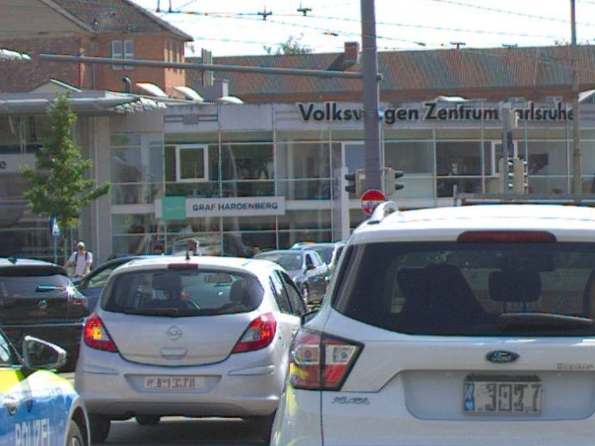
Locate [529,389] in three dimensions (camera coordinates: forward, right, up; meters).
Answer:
(10.49, 0.81, -0.58)

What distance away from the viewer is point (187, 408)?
911 inches

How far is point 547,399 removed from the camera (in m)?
10.5

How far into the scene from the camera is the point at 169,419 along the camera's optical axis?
23.7 m

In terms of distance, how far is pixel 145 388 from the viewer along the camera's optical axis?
2311cm

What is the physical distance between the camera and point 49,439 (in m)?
13.4

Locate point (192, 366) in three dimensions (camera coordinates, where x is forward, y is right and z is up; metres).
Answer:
(23.10, -0.81, -1.09)

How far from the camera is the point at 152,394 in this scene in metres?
23.1

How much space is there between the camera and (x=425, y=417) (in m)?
10.5

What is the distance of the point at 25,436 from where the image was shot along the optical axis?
12.7m

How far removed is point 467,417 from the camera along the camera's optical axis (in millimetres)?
10610
